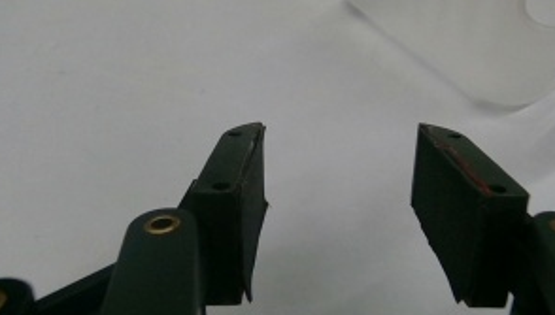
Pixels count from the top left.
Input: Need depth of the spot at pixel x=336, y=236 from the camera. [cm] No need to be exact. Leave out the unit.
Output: 15
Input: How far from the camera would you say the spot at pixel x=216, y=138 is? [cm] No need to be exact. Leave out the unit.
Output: 19
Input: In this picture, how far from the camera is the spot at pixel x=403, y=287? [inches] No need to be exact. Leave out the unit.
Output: 6
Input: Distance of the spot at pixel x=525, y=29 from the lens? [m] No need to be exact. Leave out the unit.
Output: 0.14
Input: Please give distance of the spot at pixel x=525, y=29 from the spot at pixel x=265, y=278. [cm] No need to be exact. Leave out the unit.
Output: 13
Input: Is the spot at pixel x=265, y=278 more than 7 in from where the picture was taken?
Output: nope
